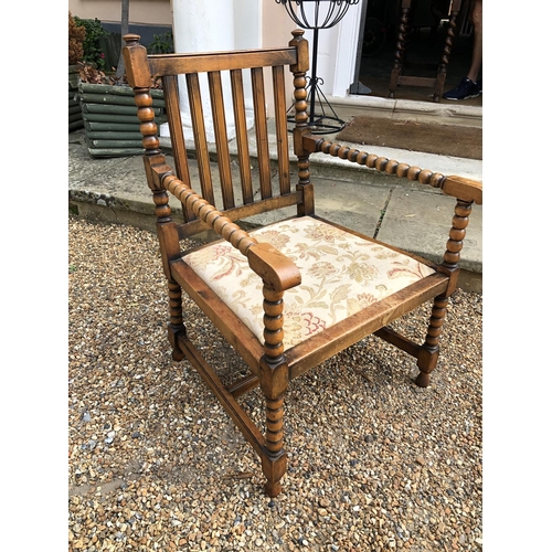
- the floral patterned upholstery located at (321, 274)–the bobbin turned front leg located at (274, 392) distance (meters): 0.35
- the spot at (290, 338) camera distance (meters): 1.43
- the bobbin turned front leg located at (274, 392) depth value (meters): 1.40
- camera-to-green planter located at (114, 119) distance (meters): 2.90
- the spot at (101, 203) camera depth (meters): 2.70
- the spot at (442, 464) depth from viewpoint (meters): 1.69
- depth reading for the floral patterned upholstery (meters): 1.59
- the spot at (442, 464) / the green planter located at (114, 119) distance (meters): 2.12
